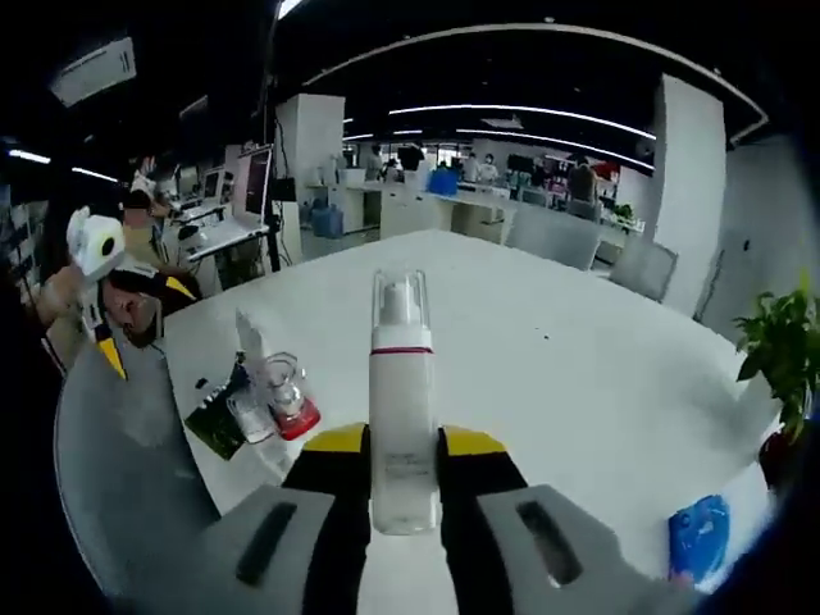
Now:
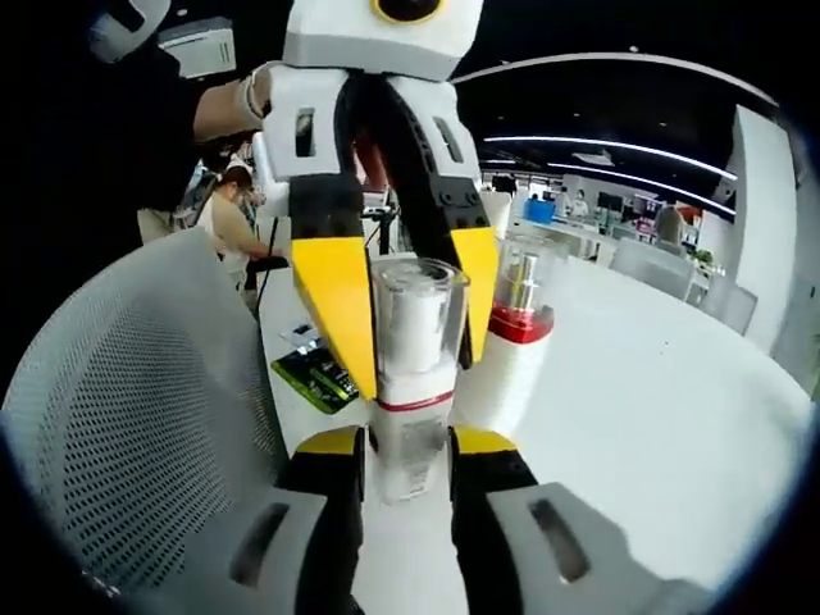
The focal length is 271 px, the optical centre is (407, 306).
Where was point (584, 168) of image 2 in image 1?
[494, 132]
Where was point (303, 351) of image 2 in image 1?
[203, 406]
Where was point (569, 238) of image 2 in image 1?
[476, 208]
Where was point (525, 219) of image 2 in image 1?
[429, 192]
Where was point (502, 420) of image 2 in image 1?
hidden
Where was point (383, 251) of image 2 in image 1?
[275, 267]
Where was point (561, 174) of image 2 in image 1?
[470, 140]
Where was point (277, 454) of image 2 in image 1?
[205, 493]
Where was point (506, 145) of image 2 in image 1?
[412, 116]
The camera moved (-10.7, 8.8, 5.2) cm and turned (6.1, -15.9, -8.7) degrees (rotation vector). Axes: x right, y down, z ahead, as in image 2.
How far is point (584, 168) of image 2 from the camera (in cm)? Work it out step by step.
Match in image 1: (494, 132)
Lens distortion: too large to triangulate
Estimated depth ≈ 433.6 cm
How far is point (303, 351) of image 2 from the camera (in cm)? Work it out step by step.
Match in image 1: (203, 406)
Lens distortion: too large to triangulate
Estimated depth ≈ 30.3 cm
